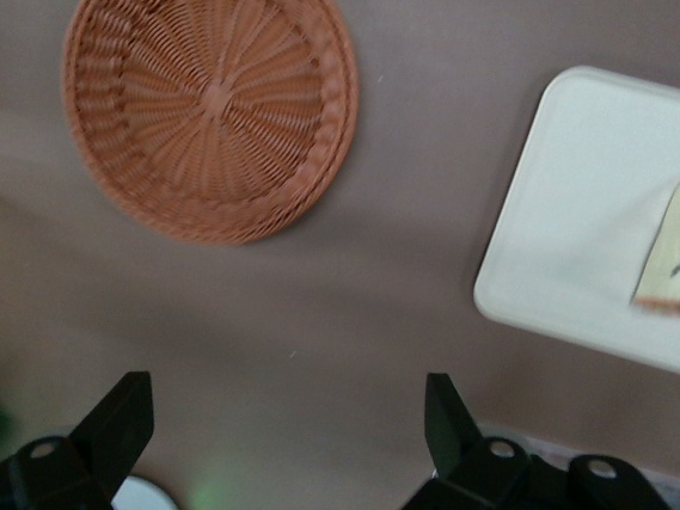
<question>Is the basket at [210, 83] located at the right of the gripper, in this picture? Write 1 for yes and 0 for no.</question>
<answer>0</answer>
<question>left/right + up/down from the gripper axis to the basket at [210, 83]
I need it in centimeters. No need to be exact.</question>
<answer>Shift 11 centimeters left and 15 centimeters up.</answer>
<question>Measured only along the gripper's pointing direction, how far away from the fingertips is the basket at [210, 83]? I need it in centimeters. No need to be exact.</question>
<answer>35 centimeters in the pointing direction.</answer>
